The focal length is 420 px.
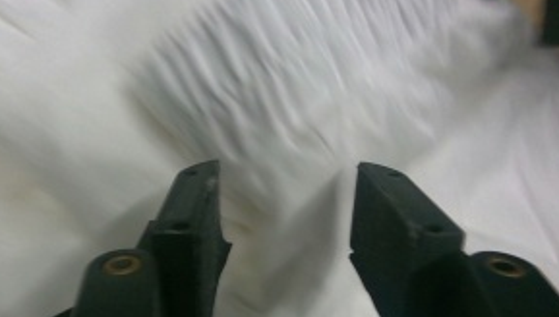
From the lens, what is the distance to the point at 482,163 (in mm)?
248

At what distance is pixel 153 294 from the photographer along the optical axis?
63 mm

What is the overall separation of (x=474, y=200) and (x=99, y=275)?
0.711 ft

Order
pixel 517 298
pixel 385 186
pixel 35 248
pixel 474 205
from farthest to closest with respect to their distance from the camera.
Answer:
pixel 474 205 > pixel 35 248 > pixel 385 186 > pixel 517 298

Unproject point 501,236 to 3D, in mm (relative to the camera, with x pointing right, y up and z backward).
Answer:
(117, -42, -227)

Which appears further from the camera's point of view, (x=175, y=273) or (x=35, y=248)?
(x=35, y=248)

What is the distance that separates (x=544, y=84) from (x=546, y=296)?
26.7cm

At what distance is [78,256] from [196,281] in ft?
0.340

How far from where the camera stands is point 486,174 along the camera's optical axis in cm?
24.5

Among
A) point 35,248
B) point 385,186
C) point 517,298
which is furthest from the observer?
point 35,248

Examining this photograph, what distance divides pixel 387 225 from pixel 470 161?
180 millimetres

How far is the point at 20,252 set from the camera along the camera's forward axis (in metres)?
0.150

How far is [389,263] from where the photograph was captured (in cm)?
8.6

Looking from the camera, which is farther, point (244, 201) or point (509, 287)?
point (244, 201)

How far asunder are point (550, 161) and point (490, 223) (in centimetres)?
6.2

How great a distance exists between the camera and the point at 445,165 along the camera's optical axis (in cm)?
24.1

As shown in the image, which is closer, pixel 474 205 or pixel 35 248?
pixel 35 248

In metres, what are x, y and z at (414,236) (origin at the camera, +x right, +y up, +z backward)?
(0.024, -0.014, -0.077)

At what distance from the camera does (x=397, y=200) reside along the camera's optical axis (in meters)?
0.089

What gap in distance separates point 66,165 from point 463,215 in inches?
7.72

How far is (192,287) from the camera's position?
0.250ft

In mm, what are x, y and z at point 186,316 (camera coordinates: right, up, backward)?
(-18, -30, -77)

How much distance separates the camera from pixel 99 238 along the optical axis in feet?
0.534
